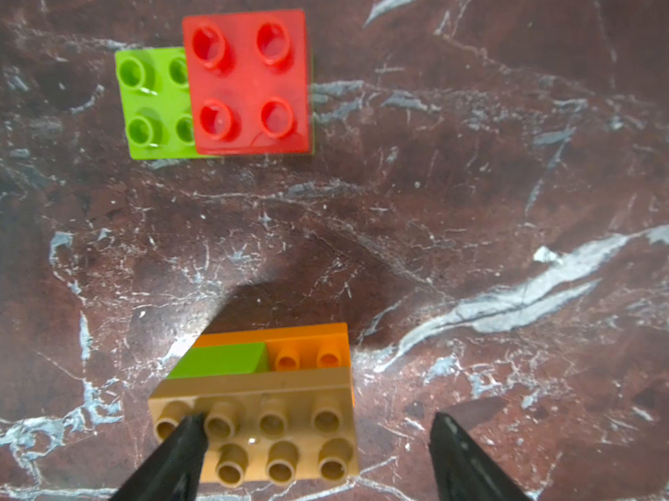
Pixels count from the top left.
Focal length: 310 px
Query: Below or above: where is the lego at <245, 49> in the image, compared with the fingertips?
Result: above
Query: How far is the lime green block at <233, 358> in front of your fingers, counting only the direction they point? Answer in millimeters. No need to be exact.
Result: approximately 20 mm
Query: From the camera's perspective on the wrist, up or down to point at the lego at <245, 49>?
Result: up
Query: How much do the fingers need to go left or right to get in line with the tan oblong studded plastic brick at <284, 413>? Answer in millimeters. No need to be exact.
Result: 10 mm left
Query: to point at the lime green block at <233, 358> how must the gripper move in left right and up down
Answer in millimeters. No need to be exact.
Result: 30 mm left; 7 mm up
